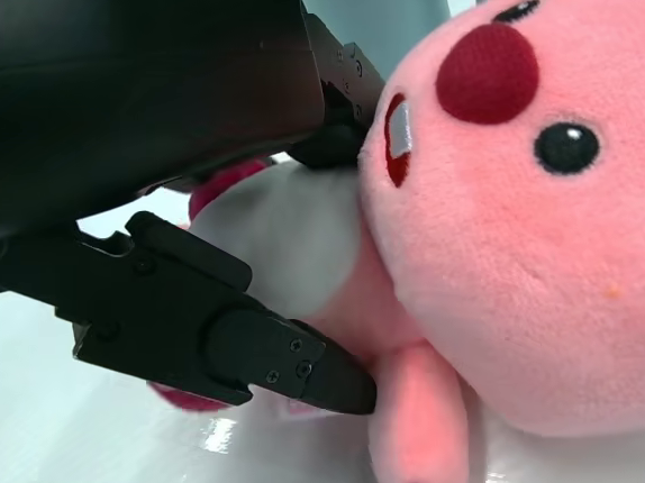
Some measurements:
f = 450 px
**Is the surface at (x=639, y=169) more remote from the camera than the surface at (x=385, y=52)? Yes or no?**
no

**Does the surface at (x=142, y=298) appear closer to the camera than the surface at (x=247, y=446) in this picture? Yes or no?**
yes

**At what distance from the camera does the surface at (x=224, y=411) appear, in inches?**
approximately 6.5 in

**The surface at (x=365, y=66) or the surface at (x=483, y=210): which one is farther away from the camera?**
the surface at (x=365, y=66)

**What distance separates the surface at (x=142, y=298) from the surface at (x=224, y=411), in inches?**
approximately 3.9 in

